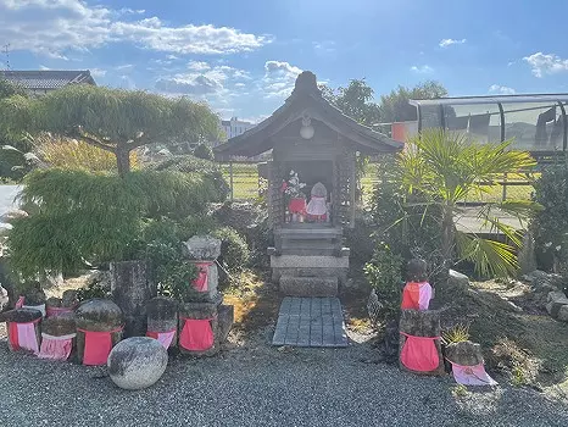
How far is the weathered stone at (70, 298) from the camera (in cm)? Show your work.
Opposite edges: (71, 289), (71, 309)
Actual span ~ 27.0 cm
Apparent span = 309 - 289 = 20 px
Focal length ~ 430 px
Distance = focal length * actual span / apparent span = 430 * 27.0 / 20 = 580.5 cm
